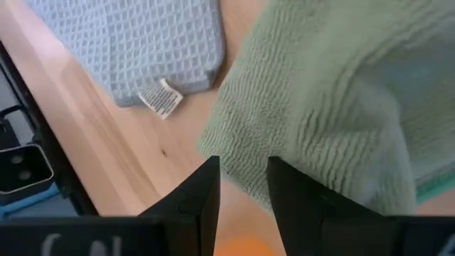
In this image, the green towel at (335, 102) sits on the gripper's right.
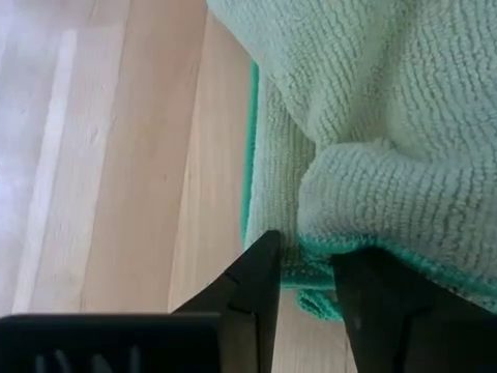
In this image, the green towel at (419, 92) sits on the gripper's right.
